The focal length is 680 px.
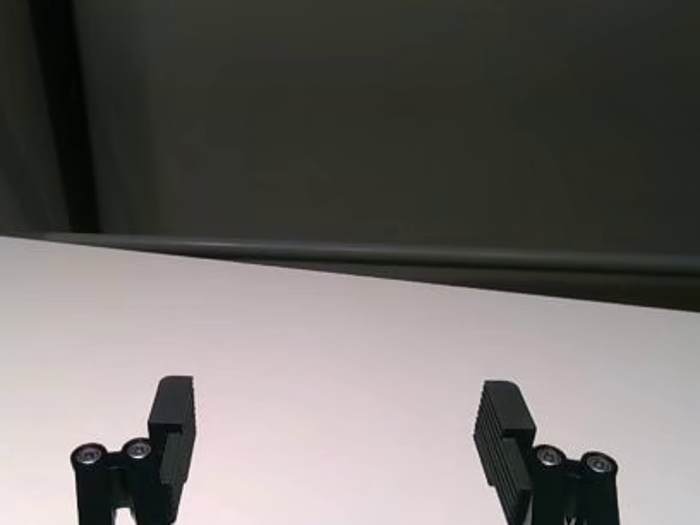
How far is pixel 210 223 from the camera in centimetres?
96.9

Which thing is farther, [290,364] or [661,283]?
[661,283]

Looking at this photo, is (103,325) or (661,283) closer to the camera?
(103,325)

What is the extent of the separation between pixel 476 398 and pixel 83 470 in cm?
25.0

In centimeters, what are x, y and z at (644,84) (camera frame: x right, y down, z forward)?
(35.3, -21.2, 86.4)

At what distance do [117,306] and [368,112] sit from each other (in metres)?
0.543

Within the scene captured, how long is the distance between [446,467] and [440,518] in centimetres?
3.1

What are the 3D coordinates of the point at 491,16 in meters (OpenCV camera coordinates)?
(0.164, -0.287, 0.832)

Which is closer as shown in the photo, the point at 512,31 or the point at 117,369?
the point at 117,369

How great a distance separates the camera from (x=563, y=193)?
92.9 cm

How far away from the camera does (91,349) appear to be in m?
0.374

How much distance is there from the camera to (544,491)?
0.137 metres

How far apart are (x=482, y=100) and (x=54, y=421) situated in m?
0.697

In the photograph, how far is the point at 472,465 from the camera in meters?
0.304

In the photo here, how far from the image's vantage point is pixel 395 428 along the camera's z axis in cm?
32.6

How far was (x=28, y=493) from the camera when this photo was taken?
273 mm

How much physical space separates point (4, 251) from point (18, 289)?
0.214 ft

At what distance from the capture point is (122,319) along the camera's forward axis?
40.4cm

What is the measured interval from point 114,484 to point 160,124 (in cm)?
83.6

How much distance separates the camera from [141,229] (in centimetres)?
98.6

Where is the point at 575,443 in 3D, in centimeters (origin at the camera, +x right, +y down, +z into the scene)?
(10.6, 8.6, 32.3)

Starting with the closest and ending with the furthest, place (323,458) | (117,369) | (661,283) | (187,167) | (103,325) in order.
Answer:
(323,458) < (117,369) < (103,325) < (661,283) < (187,167)

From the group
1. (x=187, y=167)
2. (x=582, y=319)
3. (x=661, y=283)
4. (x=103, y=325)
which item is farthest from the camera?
(x=187, y=167)
